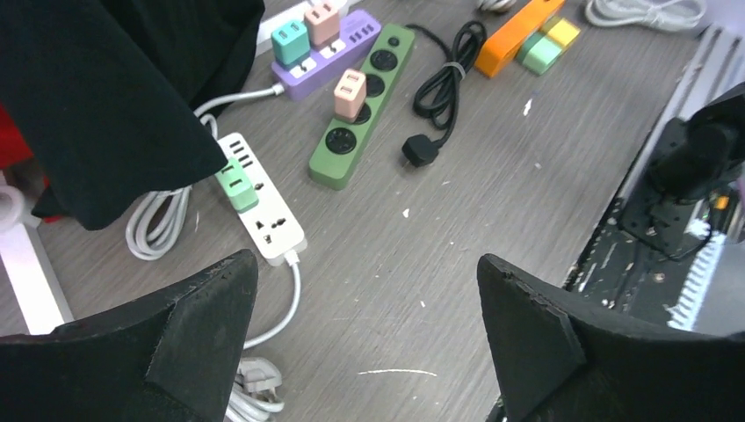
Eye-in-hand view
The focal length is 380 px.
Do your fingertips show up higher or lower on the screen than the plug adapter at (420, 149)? The fingertips are lower in the photo.
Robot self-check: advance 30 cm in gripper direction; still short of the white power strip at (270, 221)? no
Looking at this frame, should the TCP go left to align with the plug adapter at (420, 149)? no
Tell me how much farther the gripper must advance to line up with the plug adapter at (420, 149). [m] About 0.253 m.
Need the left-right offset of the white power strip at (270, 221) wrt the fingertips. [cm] Should be 10.6 cm to the left.
